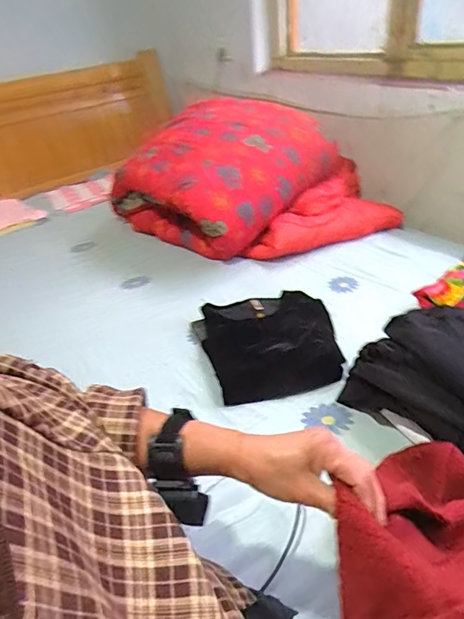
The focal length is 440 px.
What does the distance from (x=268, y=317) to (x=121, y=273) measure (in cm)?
63.5

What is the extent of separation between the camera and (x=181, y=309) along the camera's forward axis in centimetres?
112.1

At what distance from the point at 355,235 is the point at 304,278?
29.9 cm

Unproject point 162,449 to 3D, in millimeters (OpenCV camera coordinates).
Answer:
(-64, 129, 406)

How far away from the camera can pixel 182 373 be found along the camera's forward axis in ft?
3.182

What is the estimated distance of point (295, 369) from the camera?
0.887 m

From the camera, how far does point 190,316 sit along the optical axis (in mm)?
1080

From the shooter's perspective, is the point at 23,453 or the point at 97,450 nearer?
the point at 23,453

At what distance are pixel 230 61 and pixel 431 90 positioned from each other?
1009 mm

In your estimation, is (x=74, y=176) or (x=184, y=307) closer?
(x=184, y=307)

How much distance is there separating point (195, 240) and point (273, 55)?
3.717 feet

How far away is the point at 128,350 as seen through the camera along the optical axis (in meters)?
1.106

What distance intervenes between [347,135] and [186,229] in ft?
2.170

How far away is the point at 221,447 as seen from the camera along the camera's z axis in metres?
0.406

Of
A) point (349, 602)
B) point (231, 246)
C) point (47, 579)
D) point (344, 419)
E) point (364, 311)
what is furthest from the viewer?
point (231, 246)

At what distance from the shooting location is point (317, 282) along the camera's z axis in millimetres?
1183

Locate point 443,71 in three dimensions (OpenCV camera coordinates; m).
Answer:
(0.668, -0.753, 1.390)

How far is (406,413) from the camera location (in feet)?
2.367

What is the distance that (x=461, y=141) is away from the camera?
128.3 centimetres

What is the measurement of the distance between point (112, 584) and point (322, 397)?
0.665m

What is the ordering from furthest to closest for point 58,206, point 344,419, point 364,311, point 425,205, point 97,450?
1. point 58,206
2. point 425,205
3. point 364,311
4. point 344,419
5. point 97,450

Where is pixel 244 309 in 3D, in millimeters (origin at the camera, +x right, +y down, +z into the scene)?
(30, 1, 1061)

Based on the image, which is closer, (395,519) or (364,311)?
(395,519)
